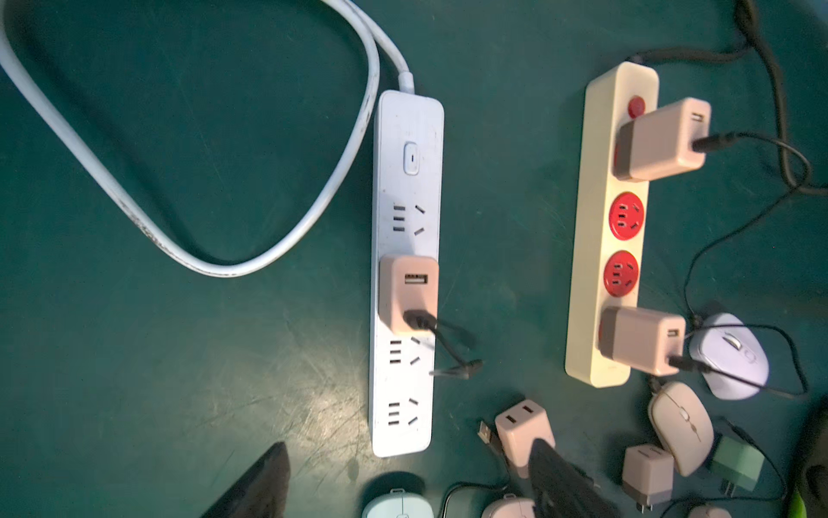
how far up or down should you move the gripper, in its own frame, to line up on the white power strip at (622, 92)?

Up 4.3 inches.

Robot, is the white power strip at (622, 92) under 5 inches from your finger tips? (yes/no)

No.

